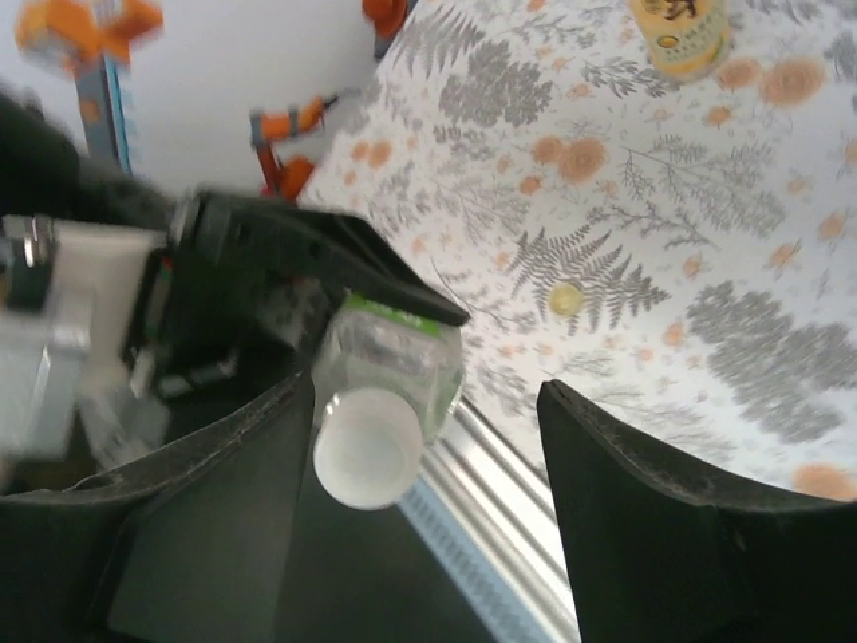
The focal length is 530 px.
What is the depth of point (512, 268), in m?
0.531
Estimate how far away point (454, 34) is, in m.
0.654
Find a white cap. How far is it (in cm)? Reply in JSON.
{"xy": [368, 462], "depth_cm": 15.6}
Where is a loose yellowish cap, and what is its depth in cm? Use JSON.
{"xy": [565, 299], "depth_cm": 48.9}
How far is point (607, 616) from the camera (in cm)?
9.0
